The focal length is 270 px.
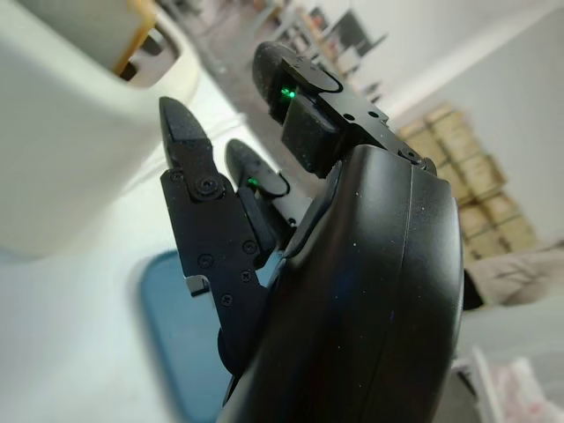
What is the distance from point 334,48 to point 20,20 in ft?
10.561

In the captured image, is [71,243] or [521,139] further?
[521,139]

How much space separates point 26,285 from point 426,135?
2.884 m

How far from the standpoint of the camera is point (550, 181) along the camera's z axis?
2.284 metres

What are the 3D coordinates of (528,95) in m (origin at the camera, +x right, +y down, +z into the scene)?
(2.155, -0.956, 2.196)

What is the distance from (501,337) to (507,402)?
212.8 cm

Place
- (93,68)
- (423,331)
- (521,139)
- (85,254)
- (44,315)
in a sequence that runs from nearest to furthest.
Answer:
(423,331) → (93,68) → (44,315) → (85,254) → (521,139)

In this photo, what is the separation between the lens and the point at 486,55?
7.399 feet

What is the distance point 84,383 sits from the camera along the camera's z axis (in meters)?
0.175

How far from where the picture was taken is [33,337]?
167mm

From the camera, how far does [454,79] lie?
7.892ft

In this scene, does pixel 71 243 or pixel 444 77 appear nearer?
pixel 71 243

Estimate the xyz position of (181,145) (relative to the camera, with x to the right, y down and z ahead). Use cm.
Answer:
(-3.0, -2.0, 8.7)

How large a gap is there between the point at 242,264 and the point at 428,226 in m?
0.047

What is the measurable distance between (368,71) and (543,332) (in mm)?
3026

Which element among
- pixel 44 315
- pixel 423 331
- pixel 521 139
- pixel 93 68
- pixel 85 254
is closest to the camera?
pixel 423 331

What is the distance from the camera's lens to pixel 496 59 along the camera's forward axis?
87.92 inches

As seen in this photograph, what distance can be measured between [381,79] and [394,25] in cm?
47.0

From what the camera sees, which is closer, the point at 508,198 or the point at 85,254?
the point at 85,254

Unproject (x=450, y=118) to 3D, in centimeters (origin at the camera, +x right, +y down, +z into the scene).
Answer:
(155.8, -79.3, 233.7)

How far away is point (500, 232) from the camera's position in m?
2.492

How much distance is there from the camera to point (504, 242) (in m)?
2.498

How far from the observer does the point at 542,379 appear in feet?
7.454
